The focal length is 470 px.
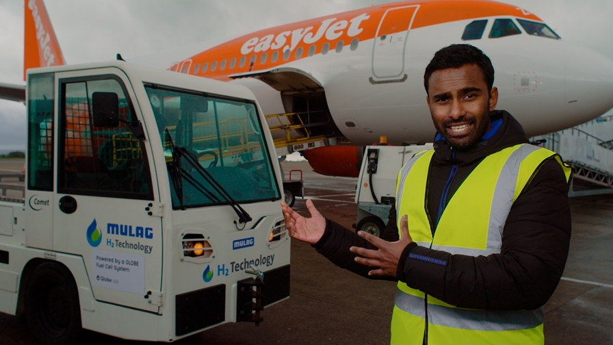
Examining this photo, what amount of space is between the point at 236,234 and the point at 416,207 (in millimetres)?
2143

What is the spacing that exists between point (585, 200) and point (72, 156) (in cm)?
1868

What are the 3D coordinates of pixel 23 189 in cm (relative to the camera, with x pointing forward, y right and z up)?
(446, -265, -16)

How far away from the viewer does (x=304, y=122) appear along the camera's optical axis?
12.1 m

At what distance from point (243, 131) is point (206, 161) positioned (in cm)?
54

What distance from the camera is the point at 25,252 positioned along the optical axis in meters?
3.91

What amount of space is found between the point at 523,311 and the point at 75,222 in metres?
3.24

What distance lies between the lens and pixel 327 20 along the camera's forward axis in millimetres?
11334

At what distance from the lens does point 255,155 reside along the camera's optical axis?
13.7ft

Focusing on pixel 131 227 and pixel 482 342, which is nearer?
pixel 482 342

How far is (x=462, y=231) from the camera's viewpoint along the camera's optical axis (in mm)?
1560

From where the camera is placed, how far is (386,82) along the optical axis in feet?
31.8

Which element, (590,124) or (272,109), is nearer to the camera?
(272,109)

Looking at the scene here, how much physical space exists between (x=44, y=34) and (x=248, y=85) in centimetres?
951

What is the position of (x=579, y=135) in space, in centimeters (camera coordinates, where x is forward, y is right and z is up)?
(1735, 1010, 135)

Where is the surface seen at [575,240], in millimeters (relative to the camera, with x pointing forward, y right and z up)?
(9319, 5352, -1353)

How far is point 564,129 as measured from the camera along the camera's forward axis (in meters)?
9.11

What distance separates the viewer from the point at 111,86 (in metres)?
3.56

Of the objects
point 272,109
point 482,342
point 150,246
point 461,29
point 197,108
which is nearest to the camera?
point 482,342

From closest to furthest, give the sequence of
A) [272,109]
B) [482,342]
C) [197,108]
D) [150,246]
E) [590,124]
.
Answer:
1. [482,342]
2. [150,246]
3. [197,108]
4. [272,109]
5. [590,124]

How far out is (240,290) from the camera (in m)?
3.60

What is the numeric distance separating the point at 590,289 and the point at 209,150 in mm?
5133
